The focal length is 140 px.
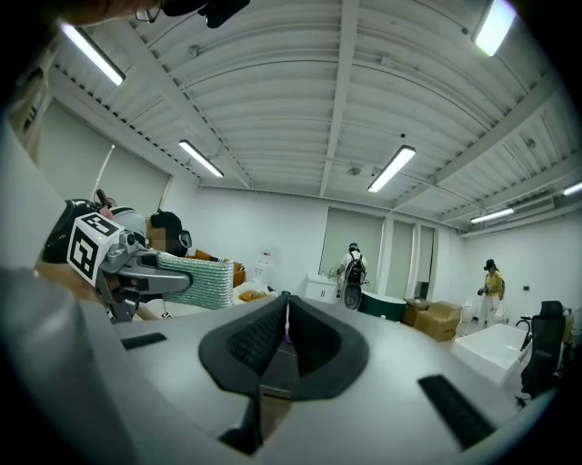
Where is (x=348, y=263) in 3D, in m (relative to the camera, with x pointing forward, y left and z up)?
(2.263, -1.003, -0.583)

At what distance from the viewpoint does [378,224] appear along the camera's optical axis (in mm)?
3330

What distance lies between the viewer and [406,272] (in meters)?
2.934

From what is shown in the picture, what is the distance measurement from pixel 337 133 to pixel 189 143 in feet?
7.065

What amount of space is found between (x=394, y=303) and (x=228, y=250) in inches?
161.31

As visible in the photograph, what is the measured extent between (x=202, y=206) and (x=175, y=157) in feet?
5.289

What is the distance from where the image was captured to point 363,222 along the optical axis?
3388 mm

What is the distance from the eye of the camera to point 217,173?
2.551 metres

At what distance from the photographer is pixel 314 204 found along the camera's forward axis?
3.462 m

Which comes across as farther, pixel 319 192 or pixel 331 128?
pixel 319 192

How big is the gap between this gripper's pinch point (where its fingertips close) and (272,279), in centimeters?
335.5

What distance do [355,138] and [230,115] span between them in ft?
5.706

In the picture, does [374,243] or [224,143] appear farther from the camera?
[374,243]

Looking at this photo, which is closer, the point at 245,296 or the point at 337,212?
the point at 245,296

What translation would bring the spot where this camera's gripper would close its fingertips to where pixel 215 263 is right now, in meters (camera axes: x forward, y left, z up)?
(0.072, 0.101, 0.006)

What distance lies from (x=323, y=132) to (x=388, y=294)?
3.850 metres

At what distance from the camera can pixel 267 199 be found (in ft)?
11.775

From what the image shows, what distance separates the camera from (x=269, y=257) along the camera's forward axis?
3168mm

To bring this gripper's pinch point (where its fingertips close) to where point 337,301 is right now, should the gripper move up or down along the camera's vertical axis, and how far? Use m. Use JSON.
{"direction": "down", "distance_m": 1.399}

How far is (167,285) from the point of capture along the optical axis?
140 millimetres

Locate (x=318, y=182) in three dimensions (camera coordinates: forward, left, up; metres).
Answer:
(3.027, -0.631, 1.114)

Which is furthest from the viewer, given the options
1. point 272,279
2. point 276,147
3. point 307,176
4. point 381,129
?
point 272,279

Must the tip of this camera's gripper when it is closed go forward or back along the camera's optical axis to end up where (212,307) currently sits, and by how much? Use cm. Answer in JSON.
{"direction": "forward", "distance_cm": 6.4}

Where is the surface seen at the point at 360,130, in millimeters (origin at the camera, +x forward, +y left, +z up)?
(1410, -880, 1276)

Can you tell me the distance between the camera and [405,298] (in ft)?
9.206

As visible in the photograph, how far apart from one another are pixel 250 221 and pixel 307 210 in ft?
4.979

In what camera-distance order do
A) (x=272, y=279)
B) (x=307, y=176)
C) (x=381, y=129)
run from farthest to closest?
(x=272, y=279), (x=307, y=176), (x=381, y=129)
